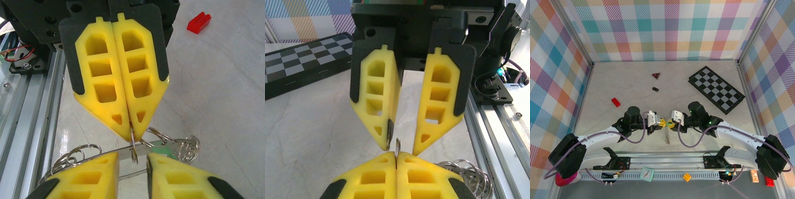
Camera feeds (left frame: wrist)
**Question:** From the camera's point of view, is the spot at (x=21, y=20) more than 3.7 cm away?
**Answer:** Yes.

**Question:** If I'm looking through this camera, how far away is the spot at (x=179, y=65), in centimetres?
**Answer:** 33.7 cm.

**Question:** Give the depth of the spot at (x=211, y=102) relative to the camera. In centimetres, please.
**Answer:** 28.6 cm.

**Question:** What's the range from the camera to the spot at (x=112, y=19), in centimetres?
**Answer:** 8.1 cm.

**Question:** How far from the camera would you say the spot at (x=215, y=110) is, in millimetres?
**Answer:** 277 mm.

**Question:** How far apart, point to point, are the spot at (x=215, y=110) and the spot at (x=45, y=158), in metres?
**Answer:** 0.276 m.

